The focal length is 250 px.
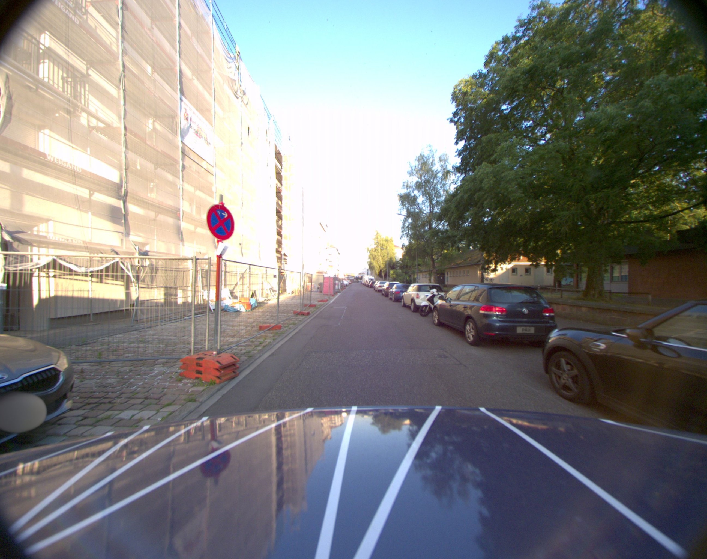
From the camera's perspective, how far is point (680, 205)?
13.6 meters

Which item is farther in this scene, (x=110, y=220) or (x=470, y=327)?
(x=110, y=220)

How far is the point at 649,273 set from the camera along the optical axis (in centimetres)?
1769

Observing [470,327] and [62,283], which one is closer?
[470,327]

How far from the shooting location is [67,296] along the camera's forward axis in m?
7.61

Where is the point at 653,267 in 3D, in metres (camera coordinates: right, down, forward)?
(20.98, -1.01, 17.47)

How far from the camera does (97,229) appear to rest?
848cm

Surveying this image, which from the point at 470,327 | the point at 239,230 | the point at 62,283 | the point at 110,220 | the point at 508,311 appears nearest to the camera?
the point at 508,311

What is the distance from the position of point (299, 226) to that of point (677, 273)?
96.8ft

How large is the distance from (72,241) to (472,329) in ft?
39.2

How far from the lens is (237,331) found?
8.27 meters

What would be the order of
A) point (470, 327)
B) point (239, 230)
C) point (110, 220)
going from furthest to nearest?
point (239, 230)
point (110, 220)
point (470, 327)

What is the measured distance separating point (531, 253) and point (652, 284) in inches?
549

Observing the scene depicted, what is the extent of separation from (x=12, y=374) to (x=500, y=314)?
22.8 ft

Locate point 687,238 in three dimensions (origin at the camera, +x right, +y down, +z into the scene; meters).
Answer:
(10.99, -1.45, 8.21)

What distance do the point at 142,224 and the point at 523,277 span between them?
35.0 m

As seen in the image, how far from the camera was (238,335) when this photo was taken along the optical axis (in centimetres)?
764

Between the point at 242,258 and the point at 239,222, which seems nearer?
the point at 242,258

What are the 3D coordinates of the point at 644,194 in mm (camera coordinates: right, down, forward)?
(17323, -5248, 14853)

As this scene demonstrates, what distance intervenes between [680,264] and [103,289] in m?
30.7

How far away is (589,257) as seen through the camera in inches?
345

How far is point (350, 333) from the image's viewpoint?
7.92m

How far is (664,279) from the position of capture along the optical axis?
16823 mm
